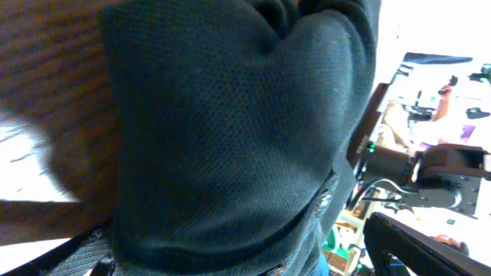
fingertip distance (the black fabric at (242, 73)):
6.2 centimeters.
